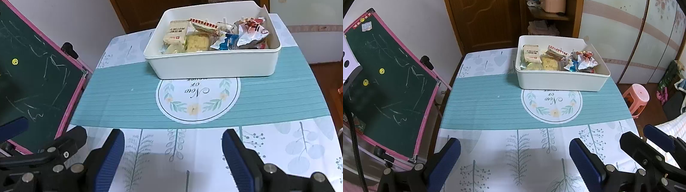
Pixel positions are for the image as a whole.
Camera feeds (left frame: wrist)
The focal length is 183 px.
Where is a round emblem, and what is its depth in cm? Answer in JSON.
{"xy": [198, 97], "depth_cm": 41.0}
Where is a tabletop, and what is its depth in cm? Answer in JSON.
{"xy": [124, 92], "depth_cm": 49.1}
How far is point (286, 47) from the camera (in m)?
0.435
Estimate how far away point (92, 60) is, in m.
1.388
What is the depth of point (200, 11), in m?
0.545
